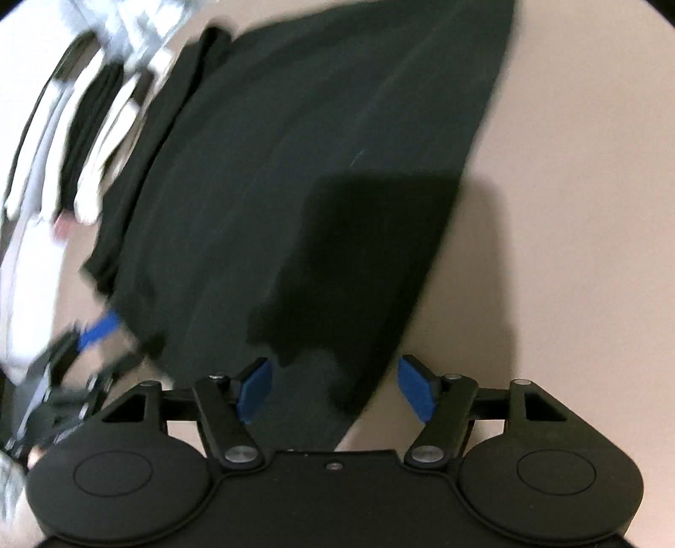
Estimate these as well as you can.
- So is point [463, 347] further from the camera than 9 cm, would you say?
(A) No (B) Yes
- (B)
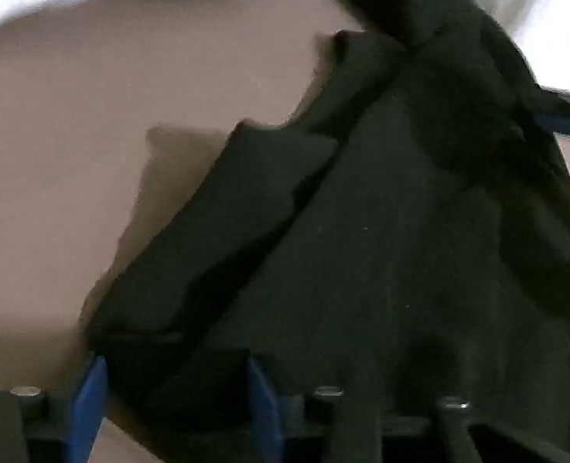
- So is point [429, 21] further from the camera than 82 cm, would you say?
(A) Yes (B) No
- (B)
